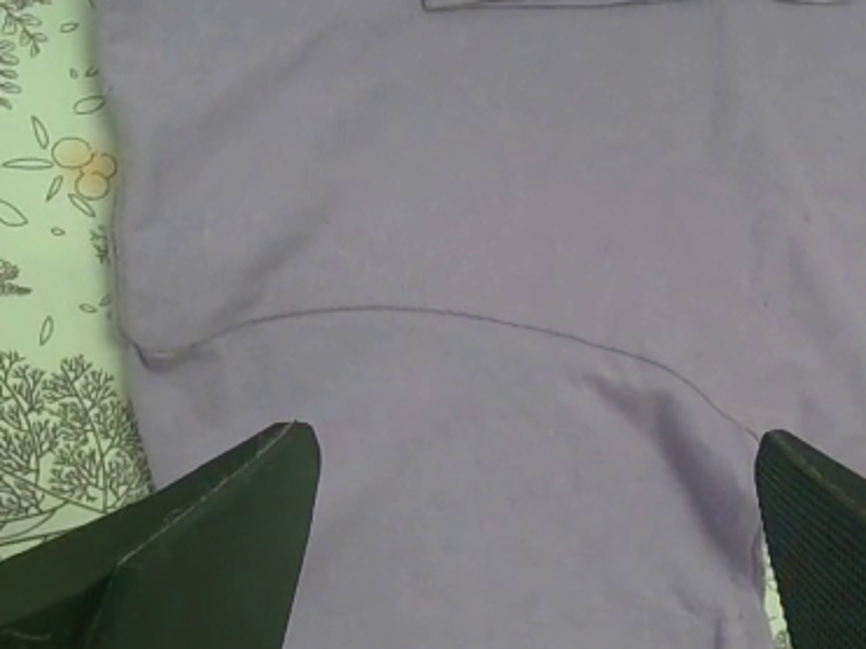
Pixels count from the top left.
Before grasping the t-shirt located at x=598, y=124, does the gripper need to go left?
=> no
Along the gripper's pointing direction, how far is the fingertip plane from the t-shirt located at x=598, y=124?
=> 177 millimetres
